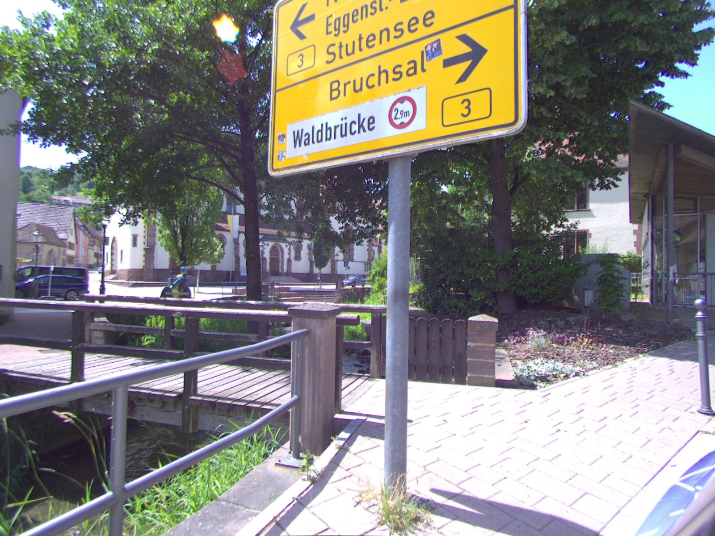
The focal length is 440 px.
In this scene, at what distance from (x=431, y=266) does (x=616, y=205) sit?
2224 cm

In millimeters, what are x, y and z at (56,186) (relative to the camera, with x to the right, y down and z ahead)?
(-5982, -1561, 8468)

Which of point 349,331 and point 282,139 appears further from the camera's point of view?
point 349,331

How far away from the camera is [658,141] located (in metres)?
10.7

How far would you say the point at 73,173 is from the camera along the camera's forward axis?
28.9 ft

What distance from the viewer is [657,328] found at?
923cm

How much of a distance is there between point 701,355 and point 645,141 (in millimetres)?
6136

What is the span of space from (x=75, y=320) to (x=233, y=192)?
9.31 meters

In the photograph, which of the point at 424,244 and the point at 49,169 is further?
the point at 424,244

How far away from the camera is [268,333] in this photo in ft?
51.1

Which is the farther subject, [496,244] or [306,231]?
[306,231]

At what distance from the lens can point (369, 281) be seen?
73.4ft

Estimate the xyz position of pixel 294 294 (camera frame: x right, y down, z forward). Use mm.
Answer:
(-6195, 2487, 43392)

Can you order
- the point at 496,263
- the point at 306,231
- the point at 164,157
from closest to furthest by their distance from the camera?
the point at 164,157, the point at 496,263, the point at 306,231

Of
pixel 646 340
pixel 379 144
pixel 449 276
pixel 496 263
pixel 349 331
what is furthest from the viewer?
pixel 349 331

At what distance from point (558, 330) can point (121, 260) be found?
56.1 m

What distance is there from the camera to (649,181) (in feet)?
50.5

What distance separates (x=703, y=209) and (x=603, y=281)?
646 centimetres

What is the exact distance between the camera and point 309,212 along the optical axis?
16641 millimetres

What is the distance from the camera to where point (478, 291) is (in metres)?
14.4

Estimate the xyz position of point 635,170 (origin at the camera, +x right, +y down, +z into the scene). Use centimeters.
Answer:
(859, -293, 1426)

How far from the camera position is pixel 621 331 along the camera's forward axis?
349 inches

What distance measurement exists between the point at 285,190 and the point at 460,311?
623 centimetres
